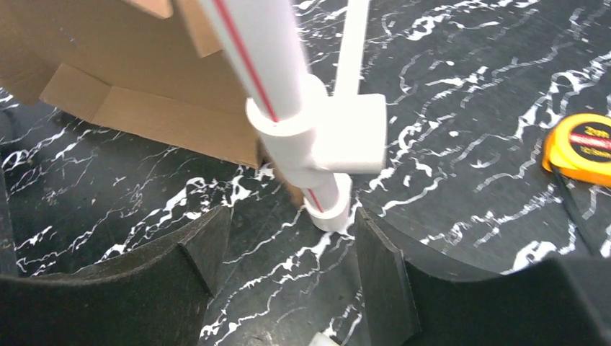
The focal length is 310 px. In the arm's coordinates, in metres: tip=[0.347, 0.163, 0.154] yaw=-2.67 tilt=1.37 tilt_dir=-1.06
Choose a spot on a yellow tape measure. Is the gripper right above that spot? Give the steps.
Yellow tape measure: at (578, 143)
Going straight down, the gripper lands at: (323, 271)
Error right in the image ≈ 0.218 m
Error up in the image ≈ 0.087 m
Image right, in the arm's axes = (cos(yaw), sin(yaw)) = (cos(-2.67), sin(-2.67)) = (-0.891, -0.454)
Image up, in the arm's axes = (-sin(yaw), cos(yaw)) = (0.454, -0.891)
Move = error right × image right + error up × image up = 0.218 × (-0.891, -0.454) + 0.087 × (0.454, -0.891) = (-0.155, -0.176) m
New position = tip + move = (0.347, 0.163) + (-0.155, -0.176) = (0.192, -0.013) m
Length of the move = √((-0.155)² + (-0.176)²) = 0.235 m
Lined up (within 0.02 m)? 0.235 ≥ 0.02, so no
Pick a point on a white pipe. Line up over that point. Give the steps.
White pipe: at (355, 17)
Going straight down, the gripper lands at: (323, 271)
Error right in the image ≈ 0.052 m
Error up in the image ≈ 0.279 m
Image right, in the arm's axes = (cos(yaw), sin(yaw)) = (cos(-2.67), sin(-2.67)) = (-0.891, -0.454)
Image up, in the arm's axes = (-sin(yaw), cos(yaw)) = (0.454, -0.891)
Move = error right × image right + error up × image up = 0.052 × (-0.891, -0.454) + 0.279 × (0.454, -0.891) = (0.080, -0.272) m
New position = tip + move = (0.347, 0.163) + (0.080, -0.272) = (0.427, -0.109) m
Length of the move = √(0.080² + (-0.272)²) = 0.284 m
Already lined up (within 0.02 m)? 0.284 ≥ 0.02, so no
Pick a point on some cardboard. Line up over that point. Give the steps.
Cardboard: at (119, 60)
Going straight down, the gripper lands at: (323, 271)
Error right in the image ≈ -0.198 m
Error up in the image ≈ 0.209 m
Image right, in the arm's axes = (cos(yaw), sin(yaw)) = (cos(-2.67), sin(-2.67)) = (-0.891, -0.454)
Image up, in the arm's axes = (-sin(yaw), cos(yaw)) = (0.454, -0.891)
Move = error right × image right + error up × image up = -0.198 × (-0.891, -0.454) + 0.209 × (0.454, -0.891) = (0.271, -0.096) m
New position = tip + move = (0.347, 0.163) + (0.271, -0.096) = (0.618, 0.067) m
Length of the move = √(0.271² + (-0.096)²) = 0.288 m
Already lined up (within 0.02 m)? 0.288 ≥ 0.02, so no
